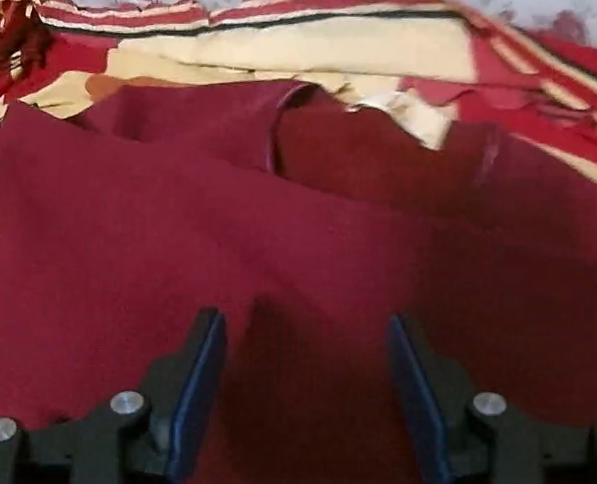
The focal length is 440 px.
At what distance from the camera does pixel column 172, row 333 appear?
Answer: approximately 148 mm
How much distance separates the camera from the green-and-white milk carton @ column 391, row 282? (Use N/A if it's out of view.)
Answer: N/A
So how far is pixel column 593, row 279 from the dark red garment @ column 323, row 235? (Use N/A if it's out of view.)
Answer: approximately 106 mm
